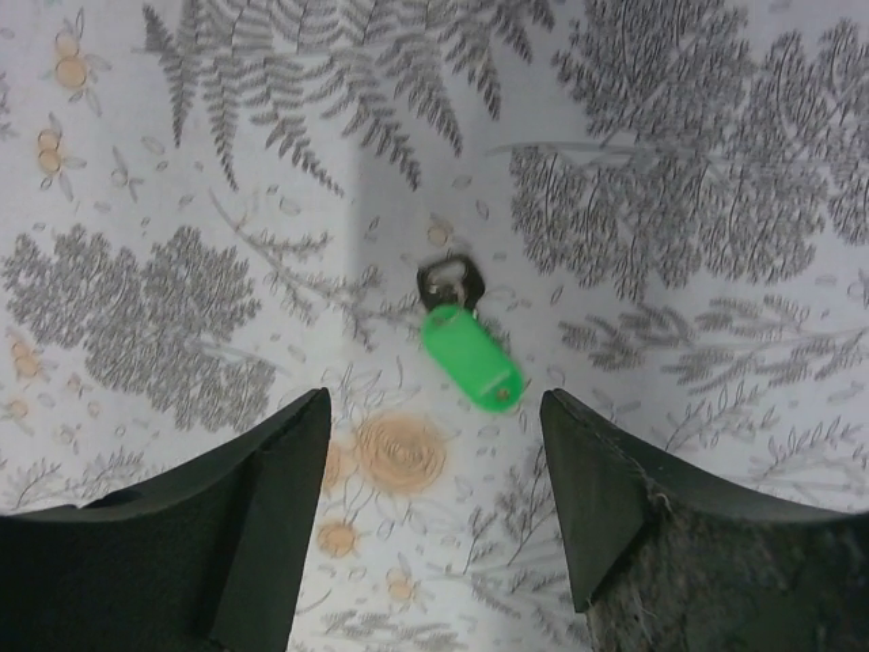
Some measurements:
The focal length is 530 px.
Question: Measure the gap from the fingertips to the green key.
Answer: 57 millimetres.

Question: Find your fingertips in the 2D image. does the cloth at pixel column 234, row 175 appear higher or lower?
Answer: Higher.

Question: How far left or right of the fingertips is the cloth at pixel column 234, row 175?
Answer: Left by 79 millimetres.

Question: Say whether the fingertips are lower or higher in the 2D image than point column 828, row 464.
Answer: Higher.

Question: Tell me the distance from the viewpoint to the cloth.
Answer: 204 millimetres.

